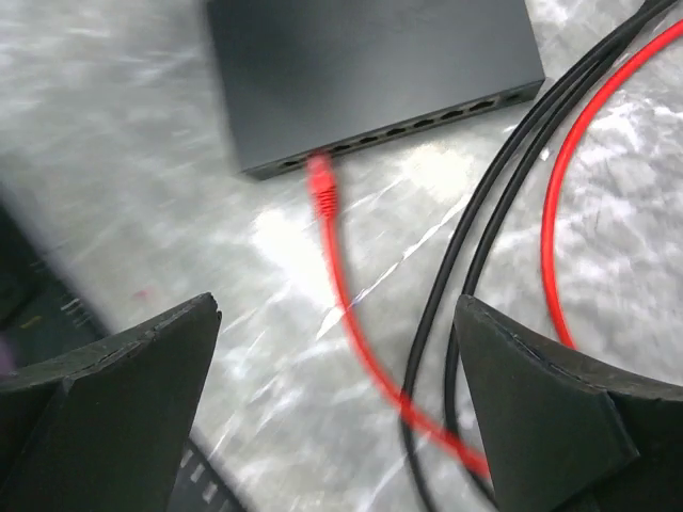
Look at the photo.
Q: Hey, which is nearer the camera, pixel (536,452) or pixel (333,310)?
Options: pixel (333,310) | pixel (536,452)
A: pixel (536,452)
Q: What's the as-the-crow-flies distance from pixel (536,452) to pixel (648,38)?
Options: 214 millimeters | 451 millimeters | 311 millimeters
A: 214 millimeters
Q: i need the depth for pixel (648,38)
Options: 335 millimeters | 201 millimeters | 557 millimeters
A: 201 millimeters
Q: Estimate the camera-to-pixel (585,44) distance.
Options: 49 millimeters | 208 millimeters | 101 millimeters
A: 208 millimeters
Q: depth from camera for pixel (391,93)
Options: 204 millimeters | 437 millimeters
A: 204 millimeters
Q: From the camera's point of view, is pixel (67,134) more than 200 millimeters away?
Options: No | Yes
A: Yes
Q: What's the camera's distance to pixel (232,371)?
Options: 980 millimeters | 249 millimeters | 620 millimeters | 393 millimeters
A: 249 millimeters
